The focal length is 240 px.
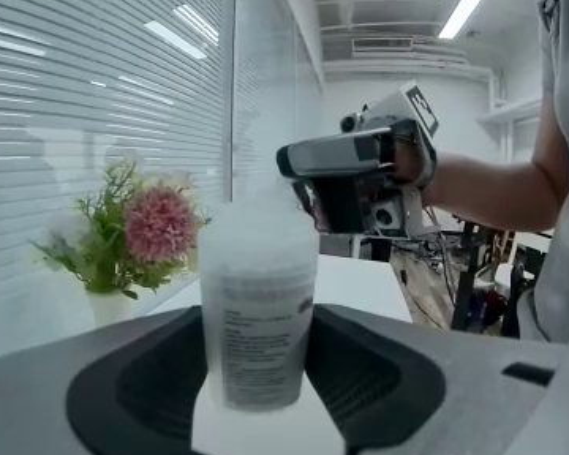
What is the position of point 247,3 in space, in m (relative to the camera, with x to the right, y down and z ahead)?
(-0.137, -0.963, 0.761)

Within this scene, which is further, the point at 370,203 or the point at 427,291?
the point at 427,291

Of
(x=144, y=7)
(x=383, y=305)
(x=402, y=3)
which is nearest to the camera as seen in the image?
(x=144, y=7)

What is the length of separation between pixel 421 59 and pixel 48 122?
13.935 feet

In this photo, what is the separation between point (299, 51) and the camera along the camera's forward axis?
1.737 meters

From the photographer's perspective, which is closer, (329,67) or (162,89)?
(162,89)

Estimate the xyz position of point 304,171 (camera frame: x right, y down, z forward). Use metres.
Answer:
(0.015, -0.041, 0.172)

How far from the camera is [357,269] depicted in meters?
0.868

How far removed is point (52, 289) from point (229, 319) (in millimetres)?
423

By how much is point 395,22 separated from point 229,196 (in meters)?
3.580

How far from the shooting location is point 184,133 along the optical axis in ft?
1.895

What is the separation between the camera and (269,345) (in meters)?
0.082

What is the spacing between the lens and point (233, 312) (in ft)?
0.255

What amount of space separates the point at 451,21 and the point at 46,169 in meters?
3.878

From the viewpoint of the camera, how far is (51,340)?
279mm

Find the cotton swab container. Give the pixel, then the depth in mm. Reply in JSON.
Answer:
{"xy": [258, 321], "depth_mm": 78}

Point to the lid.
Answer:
[258,234]

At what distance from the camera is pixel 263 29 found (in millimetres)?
958

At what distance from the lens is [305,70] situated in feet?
6.711
